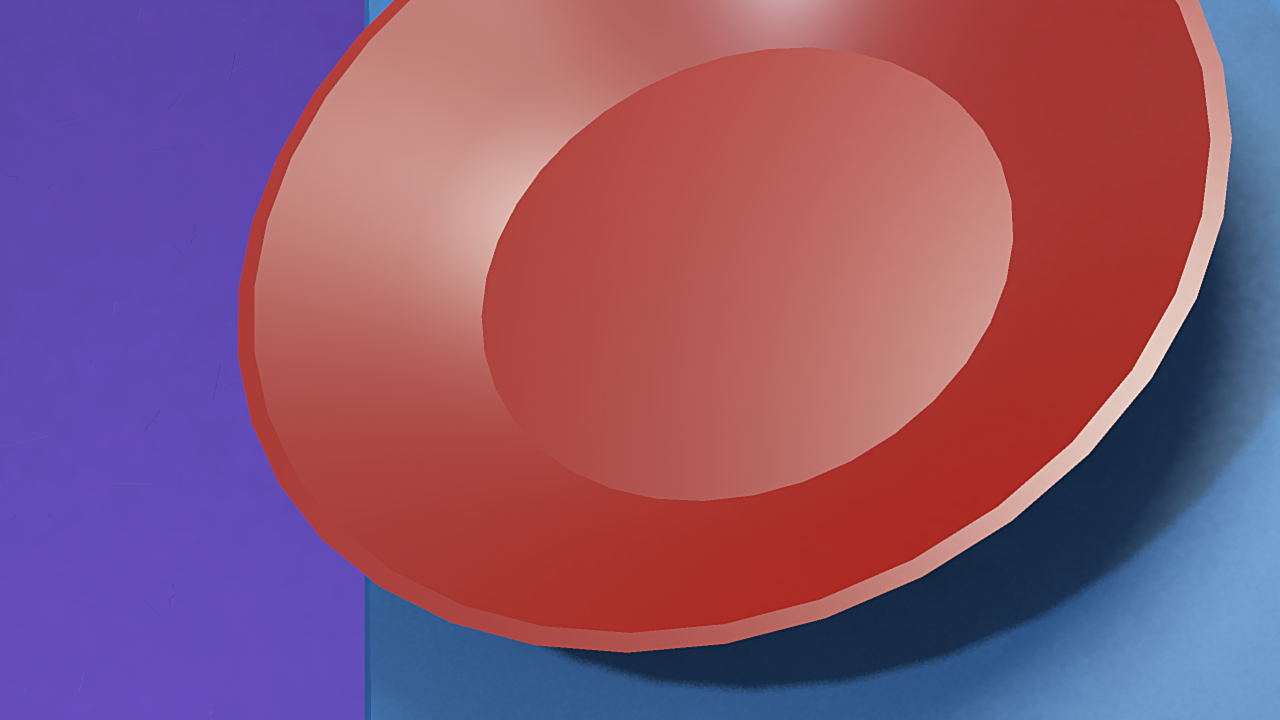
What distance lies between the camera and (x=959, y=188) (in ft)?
1.133

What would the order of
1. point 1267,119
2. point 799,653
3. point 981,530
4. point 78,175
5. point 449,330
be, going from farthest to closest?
point 78,175, point 449,330, point 1267,119, point 799,653, point 981,530

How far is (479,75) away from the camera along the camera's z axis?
1.251ft

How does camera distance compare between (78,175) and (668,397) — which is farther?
(78,175)

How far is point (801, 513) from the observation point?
317 mm

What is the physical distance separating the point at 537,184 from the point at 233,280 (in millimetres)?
1194

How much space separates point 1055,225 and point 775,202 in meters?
0.050

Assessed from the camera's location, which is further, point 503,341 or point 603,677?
point 503,341

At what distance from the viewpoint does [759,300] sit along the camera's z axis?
0.346m

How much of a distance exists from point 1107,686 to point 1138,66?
9.8cm

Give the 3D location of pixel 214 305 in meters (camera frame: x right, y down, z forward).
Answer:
(-0.308, -0.039, 1.529)

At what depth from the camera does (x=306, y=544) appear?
54.45 inches

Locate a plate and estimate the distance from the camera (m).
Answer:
(718, 293), 0.349 m

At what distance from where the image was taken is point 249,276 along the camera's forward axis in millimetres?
357

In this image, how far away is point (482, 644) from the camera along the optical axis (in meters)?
0.332

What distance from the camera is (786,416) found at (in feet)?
1.089

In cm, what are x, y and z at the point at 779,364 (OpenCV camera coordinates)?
(2.2, 0.1, 33.8)

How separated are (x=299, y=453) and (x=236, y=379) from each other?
1172mm
